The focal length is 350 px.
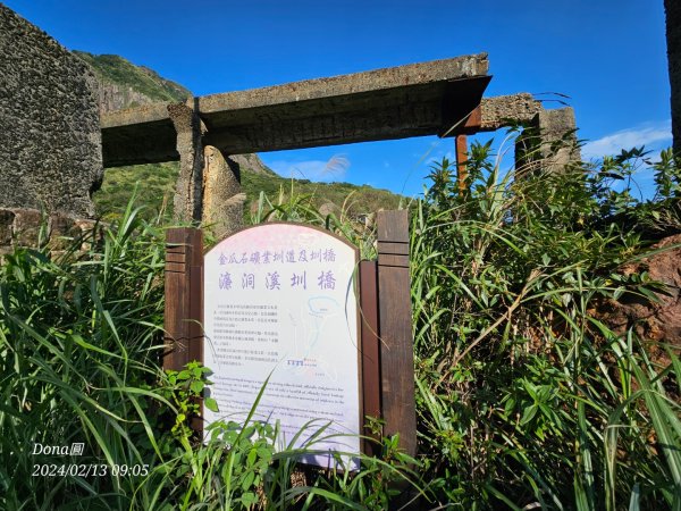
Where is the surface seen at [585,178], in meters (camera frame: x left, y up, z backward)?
(-1.31, 0.41, -1.88)

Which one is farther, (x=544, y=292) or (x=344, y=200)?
(x=344, y=200)

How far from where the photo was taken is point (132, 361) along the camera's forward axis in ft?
4.65

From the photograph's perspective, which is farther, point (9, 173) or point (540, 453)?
point (9, 173)

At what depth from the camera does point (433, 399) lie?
1456 millimetres

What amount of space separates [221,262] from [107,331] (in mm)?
558

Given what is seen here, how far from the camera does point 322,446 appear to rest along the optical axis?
1315 millimetres

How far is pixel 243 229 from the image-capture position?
155cm

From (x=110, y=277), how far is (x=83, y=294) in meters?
0.14

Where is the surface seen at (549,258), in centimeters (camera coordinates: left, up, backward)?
(-93, -1, -156)

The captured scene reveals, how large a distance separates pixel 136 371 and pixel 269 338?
681mm

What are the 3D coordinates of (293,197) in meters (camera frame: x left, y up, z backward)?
(0.28, 0.35, -2.12)

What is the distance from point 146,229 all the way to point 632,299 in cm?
235

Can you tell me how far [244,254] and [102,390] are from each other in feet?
2.25

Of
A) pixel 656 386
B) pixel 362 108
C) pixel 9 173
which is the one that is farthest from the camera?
pixel 362 108

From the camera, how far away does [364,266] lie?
4.40 ft

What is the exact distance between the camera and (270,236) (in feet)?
4.86

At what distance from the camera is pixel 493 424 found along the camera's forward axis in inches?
57.4

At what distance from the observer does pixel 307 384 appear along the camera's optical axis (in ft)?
4.49

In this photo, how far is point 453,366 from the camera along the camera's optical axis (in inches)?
60.1

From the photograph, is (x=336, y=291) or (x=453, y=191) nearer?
(x=336, y=291)

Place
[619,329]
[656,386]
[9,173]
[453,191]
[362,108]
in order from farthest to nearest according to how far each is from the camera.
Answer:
[362,108], [9,173], [453,191], [619,329], [656,386]

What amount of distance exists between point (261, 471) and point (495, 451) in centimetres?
86
